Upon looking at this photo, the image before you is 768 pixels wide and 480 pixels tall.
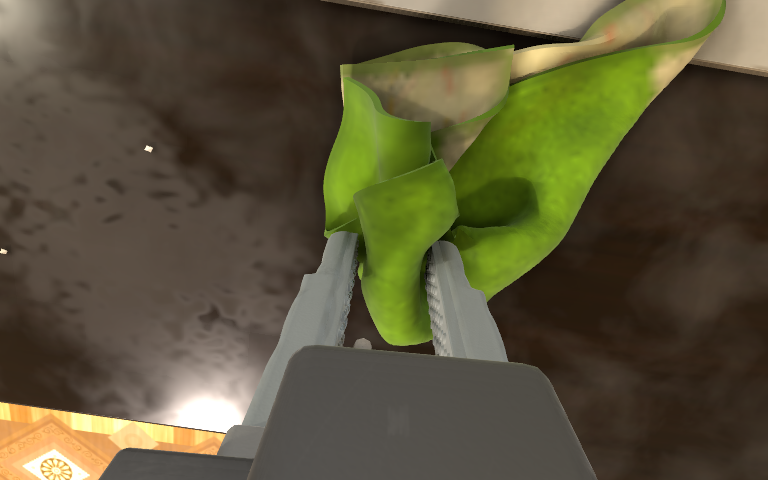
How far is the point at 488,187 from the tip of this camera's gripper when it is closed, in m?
0.053

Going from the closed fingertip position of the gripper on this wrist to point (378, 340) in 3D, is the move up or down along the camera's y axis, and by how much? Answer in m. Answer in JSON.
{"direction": "down", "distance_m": 0.045}

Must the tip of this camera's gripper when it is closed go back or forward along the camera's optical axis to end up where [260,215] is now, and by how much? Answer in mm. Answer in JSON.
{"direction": "forward", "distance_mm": 24}

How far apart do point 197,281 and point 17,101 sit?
0.108 meters

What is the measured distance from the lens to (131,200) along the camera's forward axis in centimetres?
19.2

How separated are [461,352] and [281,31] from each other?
0.477ft

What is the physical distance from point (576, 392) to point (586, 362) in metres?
0.018

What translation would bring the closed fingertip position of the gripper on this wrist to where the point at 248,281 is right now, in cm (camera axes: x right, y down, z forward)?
(-7.0, 1.4, 3.4)

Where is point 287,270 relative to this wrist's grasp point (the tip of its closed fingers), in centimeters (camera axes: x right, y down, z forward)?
(-5.0, 0.9, 3.2)

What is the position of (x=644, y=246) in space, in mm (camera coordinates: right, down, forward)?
(122, 3, 193)

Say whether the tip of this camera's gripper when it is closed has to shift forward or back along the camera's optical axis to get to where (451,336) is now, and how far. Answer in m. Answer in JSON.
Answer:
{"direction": "back", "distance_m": 0.061}

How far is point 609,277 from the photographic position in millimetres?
198

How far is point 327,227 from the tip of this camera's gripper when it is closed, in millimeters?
31

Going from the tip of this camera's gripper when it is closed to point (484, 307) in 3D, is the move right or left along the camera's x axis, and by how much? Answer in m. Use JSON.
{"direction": "right", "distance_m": 0.026}

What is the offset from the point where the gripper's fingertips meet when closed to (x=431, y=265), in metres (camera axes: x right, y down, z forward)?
(0.014, 0.003, -0.019)

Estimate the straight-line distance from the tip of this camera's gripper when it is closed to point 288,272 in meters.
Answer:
0.060

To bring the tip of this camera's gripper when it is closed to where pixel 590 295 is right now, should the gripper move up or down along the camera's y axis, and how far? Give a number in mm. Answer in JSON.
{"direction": "down", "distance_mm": 21}

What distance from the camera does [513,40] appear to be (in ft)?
0.554

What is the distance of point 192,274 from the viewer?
0.662ft

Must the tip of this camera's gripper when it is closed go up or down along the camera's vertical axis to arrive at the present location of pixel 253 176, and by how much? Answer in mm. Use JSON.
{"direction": "up", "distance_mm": 35}
